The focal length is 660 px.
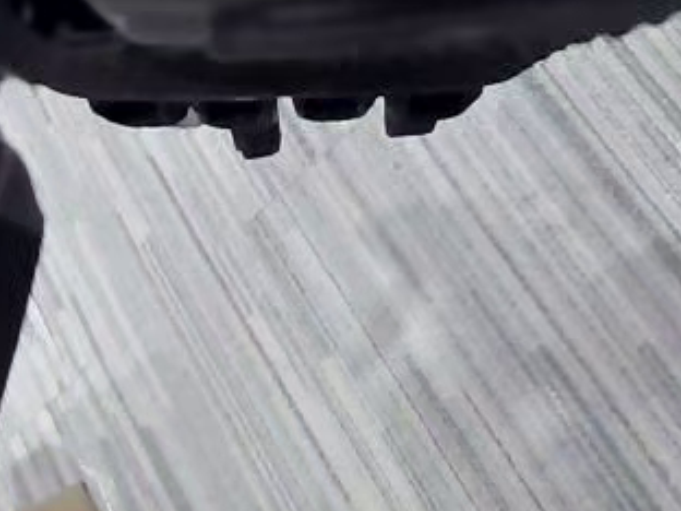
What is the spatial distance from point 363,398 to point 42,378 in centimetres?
65.8

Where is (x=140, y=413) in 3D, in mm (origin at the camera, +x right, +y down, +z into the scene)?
(-315, 256, 1010)

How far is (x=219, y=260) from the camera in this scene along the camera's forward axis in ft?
2.871

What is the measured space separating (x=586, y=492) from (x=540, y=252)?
9.50 inches

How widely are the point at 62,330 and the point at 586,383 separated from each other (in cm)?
81.6

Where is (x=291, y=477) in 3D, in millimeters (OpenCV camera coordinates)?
(-65, 299, 879)

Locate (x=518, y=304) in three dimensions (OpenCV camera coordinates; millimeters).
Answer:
(175, 50, 685)

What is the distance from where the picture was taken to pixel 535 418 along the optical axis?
0.699m

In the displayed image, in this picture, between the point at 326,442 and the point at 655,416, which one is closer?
the point at 655,416

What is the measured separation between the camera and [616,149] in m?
0.617

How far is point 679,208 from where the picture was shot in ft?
1.975

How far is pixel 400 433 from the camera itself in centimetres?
78.7

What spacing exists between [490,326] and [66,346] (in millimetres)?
731

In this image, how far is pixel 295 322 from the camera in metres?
0.831

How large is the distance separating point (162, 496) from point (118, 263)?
0.382 meters

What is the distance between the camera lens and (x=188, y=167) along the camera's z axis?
2.865ft

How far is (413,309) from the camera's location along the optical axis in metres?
0.747

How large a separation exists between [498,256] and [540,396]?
145 mm

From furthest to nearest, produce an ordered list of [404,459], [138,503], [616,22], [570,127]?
[138,503] → [404,459] → [570,127] → [616,22]

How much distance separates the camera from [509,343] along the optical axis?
69.7cm

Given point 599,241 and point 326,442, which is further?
point 326,442

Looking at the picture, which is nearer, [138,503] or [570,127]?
[570,127]

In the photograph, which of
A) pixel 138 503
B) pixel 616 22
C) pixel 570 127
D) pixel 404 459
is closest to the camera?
pixel 616 22
